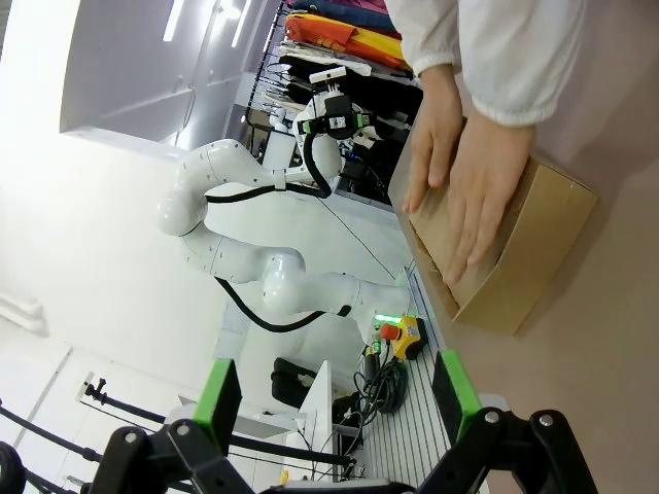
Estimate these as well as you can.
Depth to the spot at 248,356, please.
~7.9 feet
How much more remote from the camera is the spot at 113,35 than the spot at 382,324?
~2.9 feet
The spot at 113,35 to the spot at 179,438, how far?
~8.8 feet
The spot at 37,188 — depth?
~6.0 feet
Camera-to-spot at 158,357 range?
~8.0 feet
